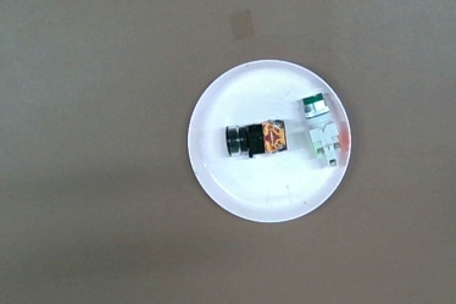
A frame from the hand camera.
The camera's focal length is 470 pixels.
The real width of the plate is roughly 18.7 centimeters.
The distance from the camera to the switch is 51.5 centimeters.
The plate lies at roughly 55.9 centimeters from the camera.
